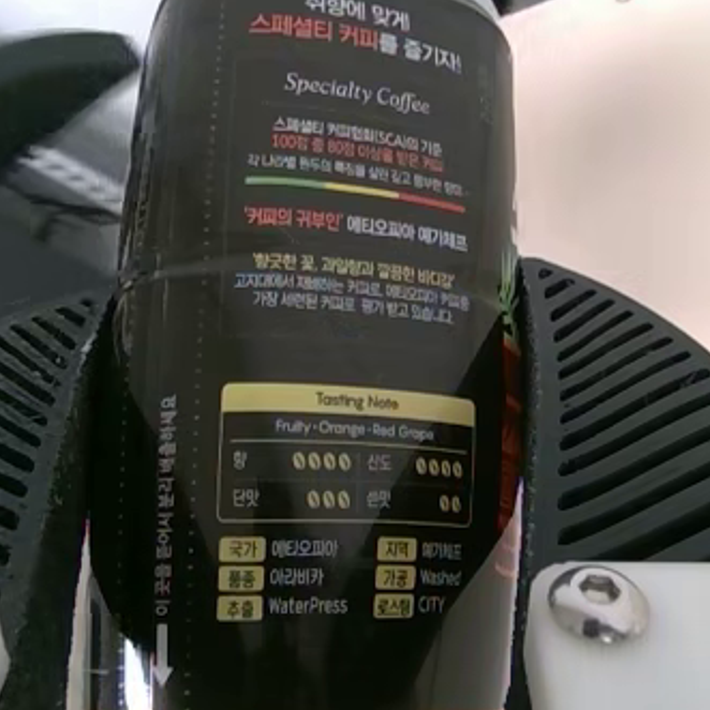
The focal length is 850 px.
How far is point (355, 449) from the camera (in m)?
0.096
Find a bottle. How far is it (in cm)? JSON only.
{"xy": [303, 464], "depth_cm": 9.4}
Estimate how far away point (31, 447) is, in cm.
8.8
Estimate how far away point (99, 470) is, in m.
0.103
